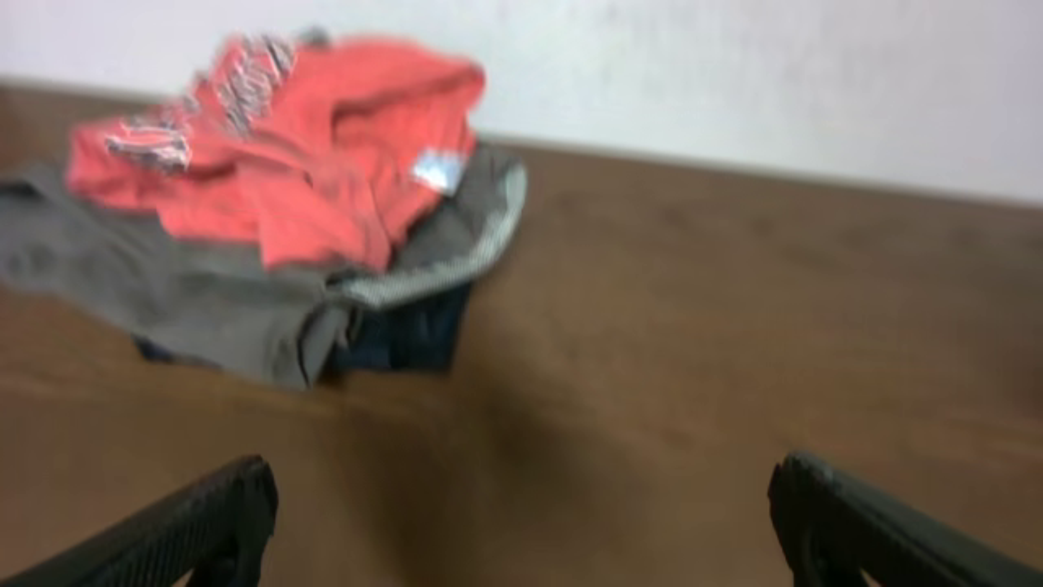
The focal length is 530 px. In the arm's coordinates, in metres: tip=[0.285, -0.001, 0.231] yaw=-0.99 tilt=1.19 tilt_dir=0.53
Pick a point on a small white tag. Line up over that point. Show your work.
Small white tag: pixel (440, 165)
Where the gripper would land: below the image
Offset right in the image ≈ -0.042 m
Offset up in the image ≈ 0.274 m
Image right, in the arm's axes = (cos(yaw), sin(yaw)) = (cos(-0.99), sin(-0.99)) = (0.549, -0.836)
Image up, in the arm's axes = (-sin(yaw), cos(yaw)) = (0.836, 0.549)
Move = offset right · image right + offset up · image up = -0.042 · (0.549, -0.836) + 0.274 · (0.836, 0.549) = (0.206, 0.186) m
Goal = tip + move = (0.285, -0.001) + (0.206, 0.186) = (0.491, 0.185) m
Distance to move = √(0.206² + 0.186²) = 0.278 m
Lined up before the move (within 0.02 m)? 0.278 ≥ 0.02, so no
